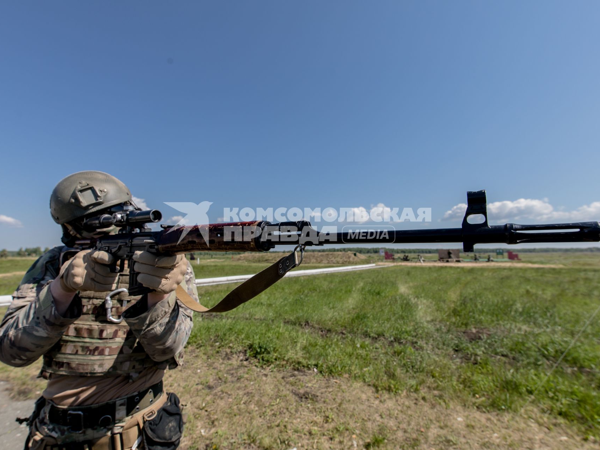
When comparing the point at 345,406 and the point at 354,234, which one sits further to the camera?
the point at 345,406

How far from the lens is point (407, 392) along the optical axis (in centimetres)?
472

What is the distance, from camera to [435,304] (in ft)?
39.1

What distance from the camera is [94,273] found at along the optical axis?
7.32 ft

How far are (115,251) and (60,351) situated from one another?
894 mm

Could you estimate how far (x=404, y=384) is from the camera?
16.0 ft

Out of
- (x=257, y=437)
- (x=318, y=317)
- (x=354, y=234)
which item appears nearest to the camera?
(x=354, y=234)

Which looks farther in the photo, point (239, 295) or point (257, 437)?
point (257, 437)

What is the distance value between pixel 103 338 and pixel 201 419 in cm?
248

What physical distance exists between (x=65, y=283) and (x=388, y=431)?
4.10 meters

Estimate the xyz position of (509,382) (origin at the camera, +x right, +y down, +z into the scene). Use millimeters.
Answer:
(3562, 2685, 4895)

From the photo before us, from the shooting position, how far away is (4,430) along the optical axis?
12.6 feet

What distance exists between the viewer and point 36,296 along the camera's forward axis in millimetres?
2423

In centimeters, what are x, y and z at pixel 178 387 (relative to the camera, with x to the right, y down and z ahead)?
(-211, 283, 493)

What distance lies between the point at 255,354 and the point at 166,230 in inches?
181

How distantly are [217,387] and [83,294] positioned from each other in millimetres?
3282

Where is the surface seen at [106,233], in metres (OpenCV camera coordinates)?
(-1.98, 0.09, 2.89)

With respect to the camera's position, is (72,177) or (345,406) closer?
(72,177)

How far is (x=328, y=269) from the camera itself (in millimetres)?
30471

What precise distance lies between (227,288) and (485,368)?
37.5 feet

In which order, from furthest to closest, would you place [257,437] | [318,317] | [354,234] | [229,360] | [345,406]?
[318,317]
[229,360]
[345,406]
[257,437]
[354,234]

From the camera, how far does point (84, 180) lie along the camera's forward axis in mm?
2962

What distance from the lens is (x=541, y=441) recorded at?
363 centimetres
